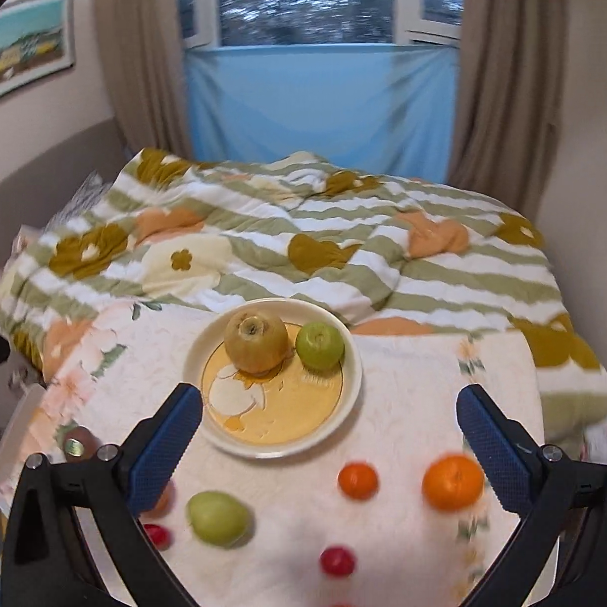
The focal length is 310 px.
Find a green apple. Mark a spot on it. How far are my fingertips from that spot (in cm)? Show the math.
Where the fingertips would meet: pixel (330, 385), depth ≈ 12.9 cm
Green apple: pixel (320, 342), depth ≈ 31.4 cm
Ahead = object depth − fingertip depth = 31.4 − 12.9 = 18.5 cm
Right of the fingertips ≈ -0.9 cm
Down from the fingertips ≈ 0.6 cm
Total distance = √(ahead² + right² + down²) = √(18.5² + (-0.9)² + 0.6²) = 18.5 cm
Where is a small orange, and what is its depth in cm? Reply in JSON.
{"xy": [454, 478], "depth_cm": 21.5}
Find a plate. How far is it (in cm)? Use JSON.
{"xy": [267, 431], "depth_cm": 28.7}
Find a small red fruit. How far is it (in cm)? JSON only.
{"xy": [339, 561], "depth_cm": 18.1}
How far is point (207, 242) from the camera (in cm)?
77.4
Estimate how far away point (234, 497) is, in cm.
21.7
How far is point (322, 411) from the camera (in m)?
0.304
